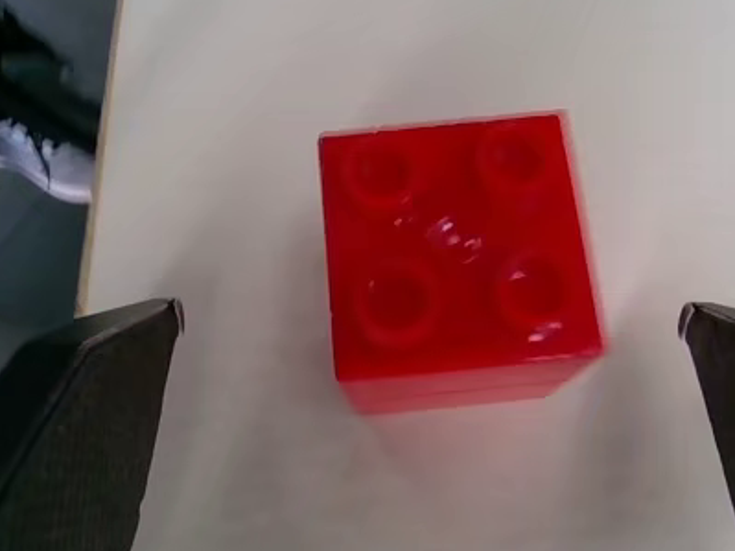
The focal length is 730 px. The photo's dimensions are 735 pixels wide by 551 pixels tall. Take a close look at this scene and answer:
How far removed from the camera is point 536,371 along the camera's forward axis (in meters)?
0.098

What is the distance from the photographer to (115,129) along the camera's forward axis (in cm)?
15.8

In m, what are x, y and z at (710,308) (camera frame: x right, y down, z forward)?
(0.048, 0.005, 0.100)

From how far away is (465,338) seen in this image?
0.089m

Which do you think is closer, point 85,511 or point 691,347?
point 85,511

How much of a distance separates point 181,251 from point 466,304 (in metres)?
0.073

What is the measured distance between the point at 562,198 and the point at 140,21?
0.119 m

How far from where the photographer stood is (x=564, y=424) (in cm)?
12.0

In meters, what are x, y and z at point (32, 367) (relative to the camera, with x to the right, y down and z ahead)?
(-0.032, 0.009, 0.071)

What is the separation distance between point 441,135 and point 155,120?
0.085 metres

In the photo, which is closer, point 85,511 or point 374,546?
point 85,511

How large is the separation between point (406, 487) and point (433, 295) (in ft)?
0.142

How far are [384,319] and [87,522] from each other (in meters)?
0.040

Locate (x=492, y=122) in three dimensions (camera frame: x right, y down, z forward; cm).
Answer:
(1.6, -2.0, 9.5)

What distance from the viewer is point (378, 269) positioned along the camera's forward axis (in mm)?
91

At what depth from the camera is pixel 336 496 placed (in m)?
0.119

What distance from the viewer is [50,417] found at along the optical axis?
0.064 metres

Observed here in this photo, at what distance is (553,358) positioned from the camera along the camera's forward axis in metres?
0.087

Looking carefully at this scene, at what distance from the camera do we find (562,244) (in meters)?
0.091

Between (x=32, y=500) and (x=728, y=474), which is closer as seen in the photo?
(x=32, y=500)
